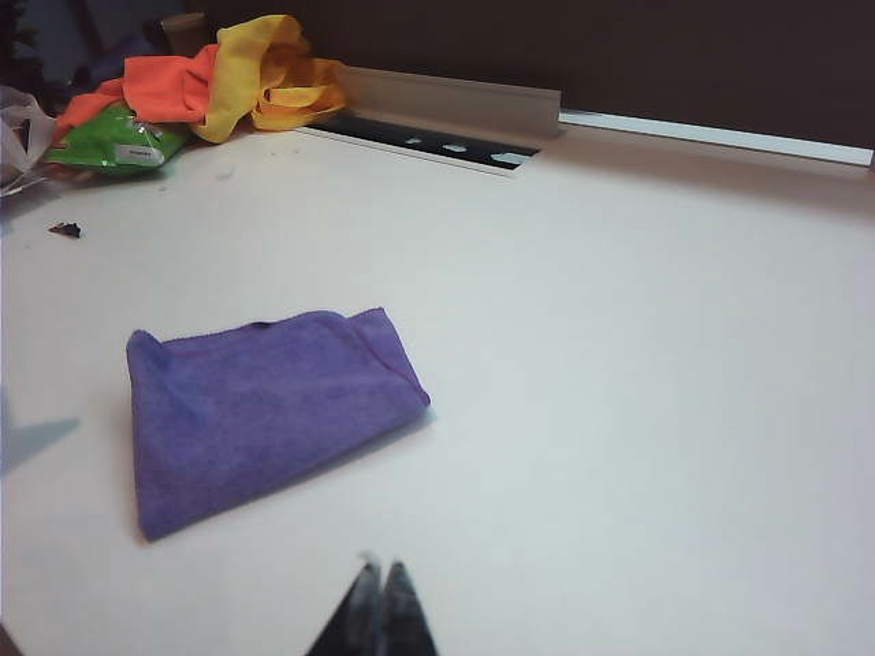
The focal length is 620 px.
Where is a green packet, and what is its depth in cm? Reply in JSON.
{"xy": [115, 141], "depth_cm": 75.8}
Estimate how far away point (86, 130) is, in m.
0.764
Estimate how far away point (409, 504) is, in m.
0.342
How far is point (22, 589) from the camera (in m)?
0.326
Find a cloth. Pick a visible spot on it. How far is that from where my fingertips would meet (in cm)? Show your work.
Where the fingertips would meet: at (387, 568), depth ~ 9.6 cm
Cloth: at (261, 409), depth ~ 38.6 cm
Ahead = object depth - fingertip depth = 38.6 - 9.6 = 29.0 cm
Right of the fingertips ~ -10.5 cm
Down from the fingertips ~ 1.4 cm
Total distance = sqrt(ahead**2 + right**2 + down**2) = sqrt(29.0**2 + (-10.5)**2 + 1.4**2) = 30.9 cm
